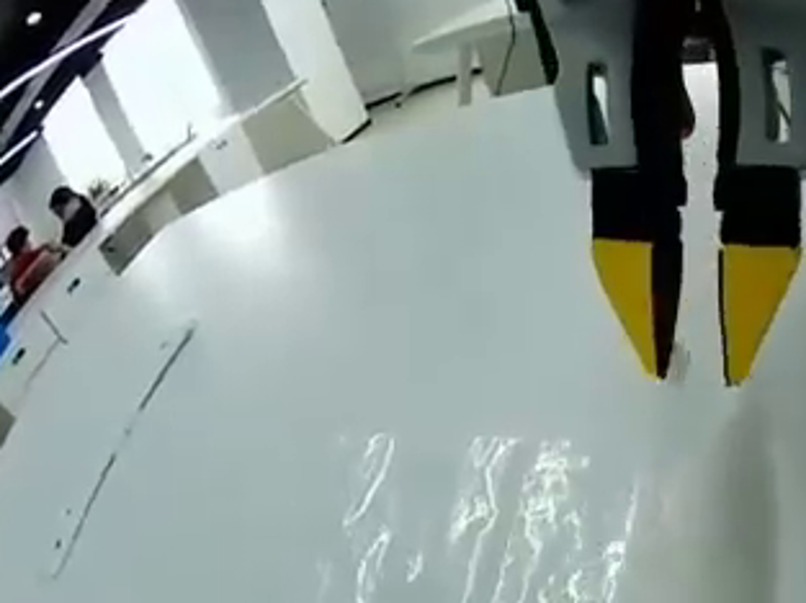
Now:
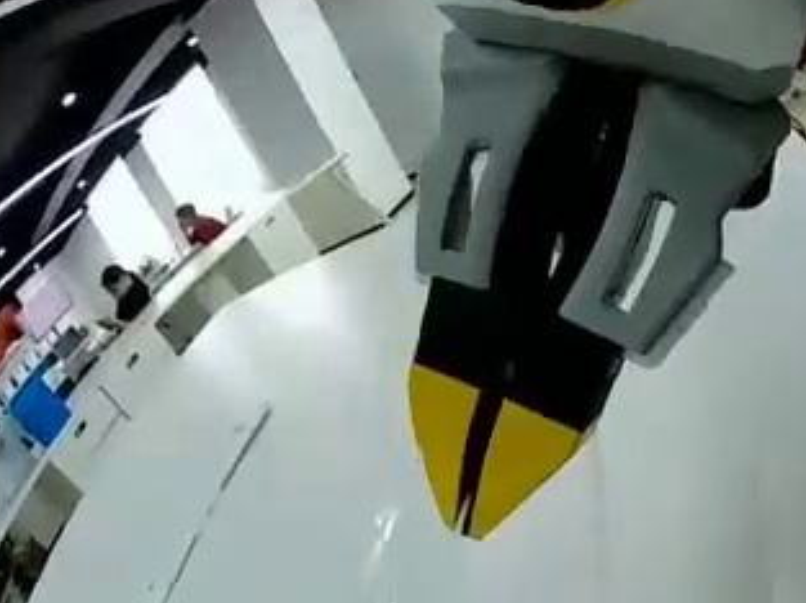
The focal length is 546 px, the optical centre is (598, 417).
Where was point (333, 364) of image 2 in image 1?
[261, 282]
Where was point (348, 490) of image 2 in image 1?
[261, 407]
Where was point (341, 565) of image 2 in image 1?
[246, 483]
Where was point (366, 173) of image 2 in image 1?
[323, 98]
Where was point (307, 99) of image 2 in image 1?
[271, 23]
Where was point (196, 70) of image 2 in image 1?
out of view
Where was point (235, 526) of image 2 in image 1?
[151, 445]
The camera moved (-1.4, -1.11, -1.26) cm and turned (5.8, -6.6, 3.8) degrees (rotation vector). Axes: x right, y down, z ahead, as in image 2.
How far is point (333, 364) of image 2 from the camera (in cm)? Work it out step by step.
In image 1: (261, 282)
Lens distortion: too large to triangulate
Estimated depth ≈ 52.2 cm
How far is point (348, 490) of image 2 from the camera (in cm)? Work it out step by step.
In image 1: (261, 407)
Lens distortion: too large to triangulate
Estimated depth ≈ 36.0 cm
